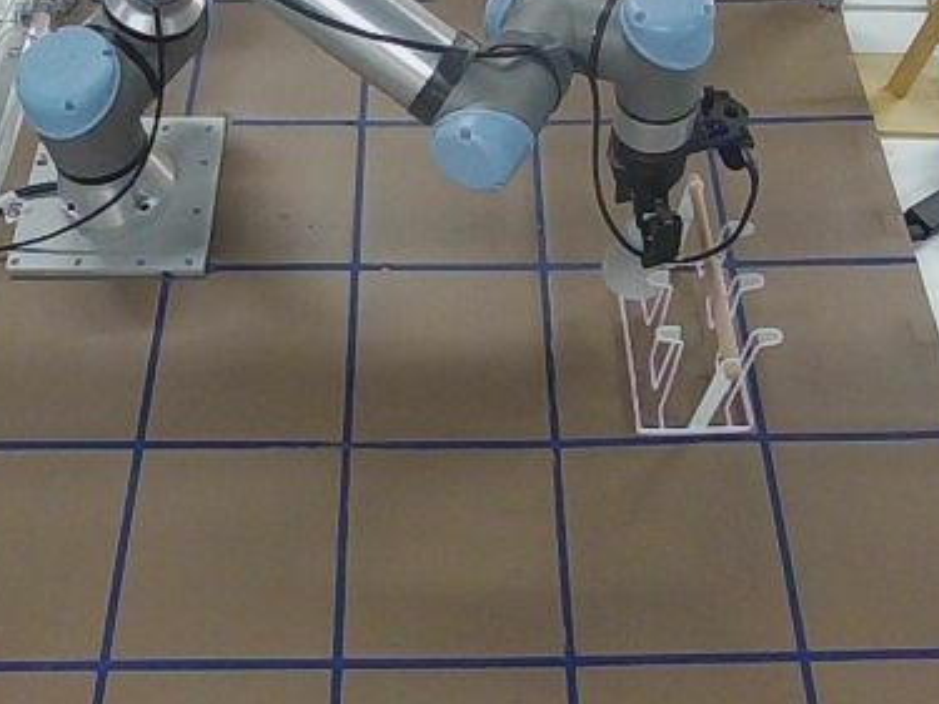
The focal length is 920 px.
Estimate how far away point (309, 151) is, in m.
1.271
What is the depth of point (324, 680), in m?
0.936
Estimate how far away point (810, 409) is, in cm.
107.7
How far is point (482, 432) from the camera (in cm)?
106.6
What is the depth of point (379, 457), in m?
1.055
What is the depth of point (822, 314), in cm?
114.1
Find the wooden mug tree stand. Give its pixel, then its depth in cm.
(915, 91), 139.8 cm
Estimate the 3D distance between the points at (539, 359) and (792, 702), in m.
0.448
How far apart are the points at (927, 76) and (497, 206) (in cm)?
72.8
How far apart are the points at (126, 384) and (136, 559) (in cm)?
21.2
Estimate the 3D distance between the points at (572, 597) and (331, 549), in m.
0.262
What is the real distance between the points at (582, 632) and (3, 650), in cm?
59.7
